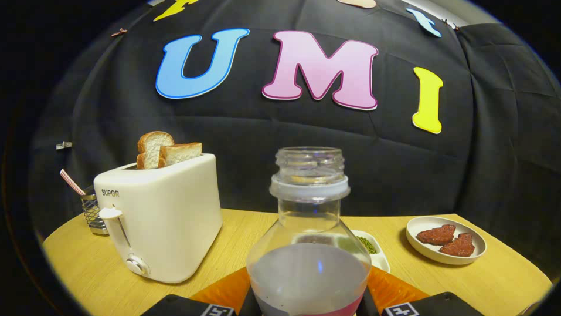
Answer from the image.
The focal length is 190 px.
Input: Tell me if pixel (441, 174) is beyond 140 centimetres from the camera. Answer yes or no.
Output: no
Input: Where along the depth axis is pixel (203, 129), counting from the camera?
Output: 51.9 centimetres
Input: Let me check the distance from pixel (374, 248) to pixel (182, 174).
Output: 31.4 centimetres
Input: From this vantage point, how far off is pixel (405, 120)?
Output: 53.8 centimetres
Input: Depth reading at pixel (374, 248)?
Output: 25.5 centimetres
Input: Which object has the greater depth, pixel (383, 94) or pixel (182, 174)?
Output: pixel (383, 94)
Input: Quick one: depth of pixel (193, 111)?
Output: 51.4 centimetres
